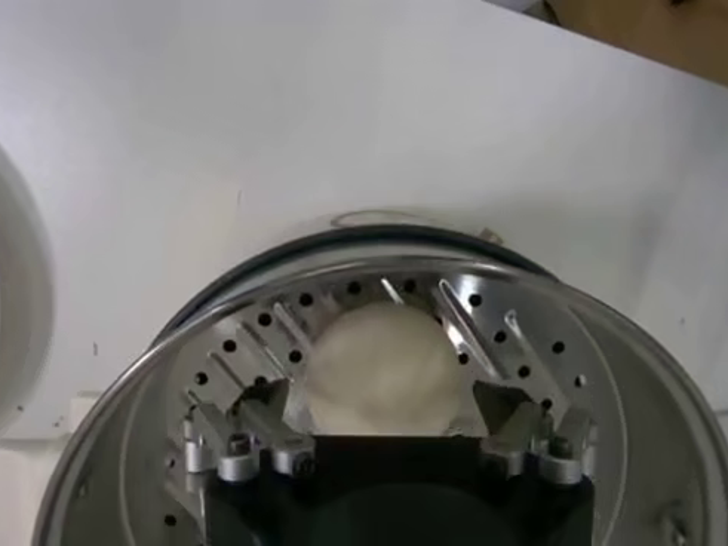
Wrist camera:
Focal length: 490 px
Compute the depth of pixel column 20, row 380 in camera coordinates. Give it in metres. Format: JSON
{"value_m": 0.389}
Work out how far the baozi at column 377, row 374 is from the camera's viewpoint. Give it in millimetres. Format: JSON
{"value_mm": 221}
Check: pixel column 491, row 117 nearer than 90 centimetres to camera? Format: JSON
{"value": true}
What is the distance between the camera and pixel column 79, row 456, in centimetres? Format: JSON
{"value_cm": 17.5}
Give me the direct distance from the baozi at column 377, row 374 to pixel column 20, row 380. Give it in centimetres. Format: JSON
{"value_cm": 33.5}
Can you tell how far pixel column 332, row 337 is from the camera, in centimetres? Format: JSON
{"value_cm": 23.1}
